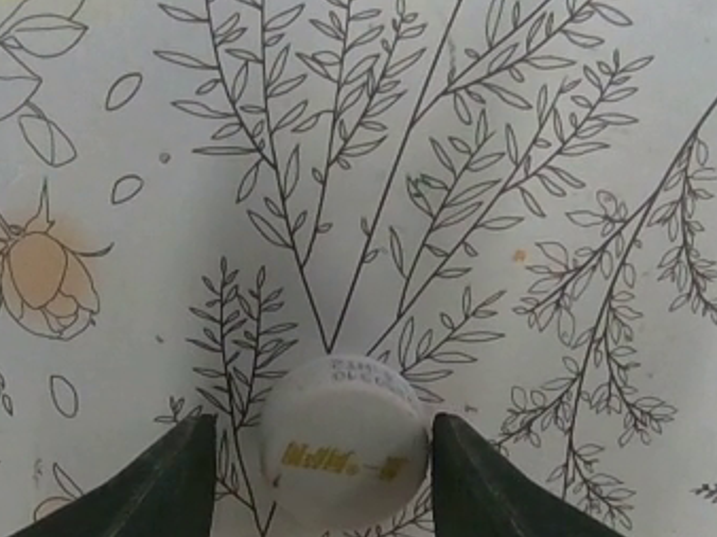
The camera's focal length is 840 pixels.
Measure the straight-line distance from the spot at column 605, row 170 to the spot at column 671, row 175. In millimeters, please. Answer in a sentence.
In the real scene, the spot at column 605, row 170 and the spot at column 671, row 175 are separated by 12 mm, point to point.
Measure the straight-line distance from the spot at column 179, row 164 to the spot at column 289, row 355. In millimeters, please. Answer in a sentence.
In the real scene, the spot at column 179, row 164 and the spot at column 289, row 355 are separated by 38 mm, point to point.
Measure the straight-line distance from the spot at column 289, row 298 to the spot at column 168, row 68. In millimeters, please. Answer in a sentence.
In the real scene, the spot at column 289, row 298 and the spot at column 168, row 68 are separated by 42 mm, point to point.
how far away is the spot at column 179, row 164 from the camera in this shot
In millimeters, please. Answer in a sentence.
The spot at column 179, row 164 has a depth from the camera of 136 mm.
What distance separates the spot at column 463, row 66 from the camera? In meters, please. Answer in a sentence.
The spot at column 463, row 66 lies at roughly 0.136 m from the camera.
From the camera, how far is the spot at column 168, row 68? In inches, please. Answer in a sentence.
The distance between the lens and the spot at column 168, row 68 is 5.2 in.
